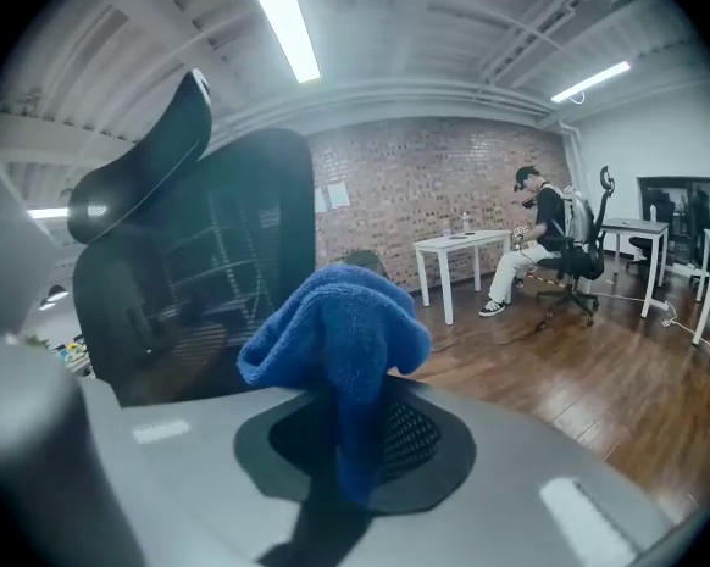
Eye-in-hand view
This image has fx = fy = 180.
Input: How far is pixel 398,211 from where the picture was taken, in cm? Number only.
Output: 210.9
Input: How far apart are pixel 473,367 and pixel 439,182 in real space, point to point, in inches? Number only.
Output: 82.4
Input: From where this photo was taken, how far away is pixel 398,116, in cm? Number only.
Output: 177.4
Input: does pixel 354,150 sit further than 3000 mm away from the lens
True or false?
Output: false
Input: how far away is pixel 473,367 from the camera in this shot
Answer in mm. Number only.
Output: 1035
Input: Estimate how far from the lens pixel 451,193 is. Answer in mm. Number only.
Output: 2041
